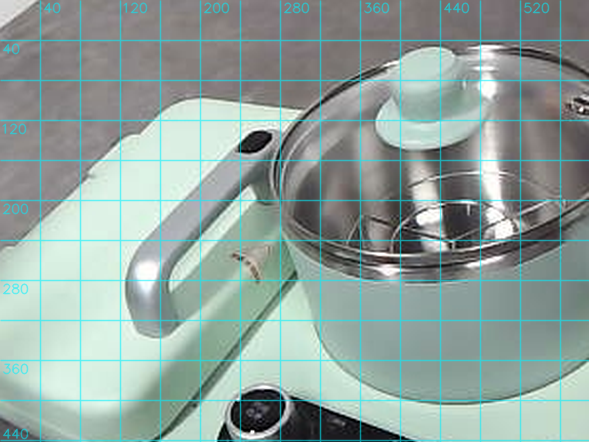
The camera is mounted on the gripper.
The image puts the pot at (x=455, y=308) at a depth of 371 mm.
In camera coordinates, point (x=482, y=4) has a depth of 813 mm.
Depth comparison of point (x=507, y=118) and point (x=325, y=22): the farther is point (x=325, y=22).
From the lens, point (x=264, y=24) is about 889 mm away.
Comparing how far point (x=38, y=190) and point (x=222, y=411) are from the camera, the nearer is point (x=222, y=411).
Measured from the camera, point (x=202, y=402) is 445 mm away.
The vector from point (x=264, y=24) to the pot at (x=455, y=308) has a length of 575 mm.
